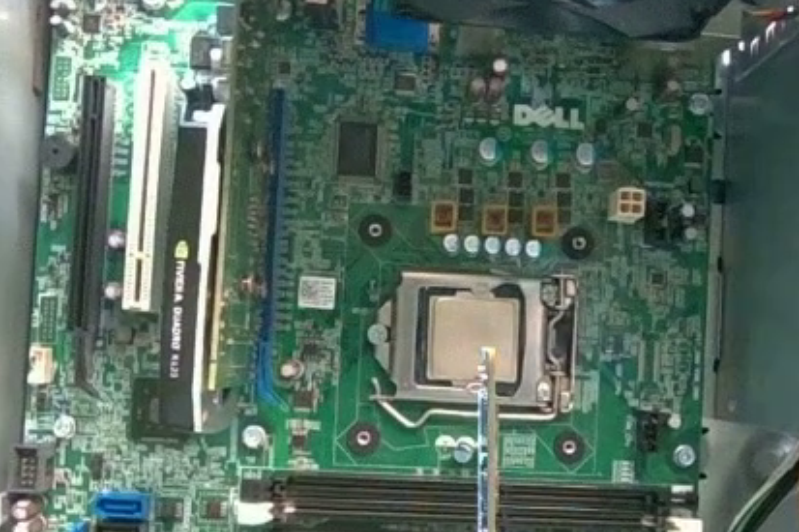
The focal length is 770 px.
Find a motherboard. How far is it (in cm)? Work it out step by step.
Pixel: (320, 194)
Edge pixels: (36, 259), (704, 296)
Apparent size = √((704 - 36)² + (296 - 259)²) = 669 px
True size ≈ 24.3 cm
Distance from the camera = focal length × true size / apparent size = 770 × 24.3 / 669 = 28.0 cm
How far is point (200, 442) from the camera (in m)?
0.273
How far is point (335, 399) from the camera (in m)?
0.276
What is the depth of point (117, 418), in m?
0.271
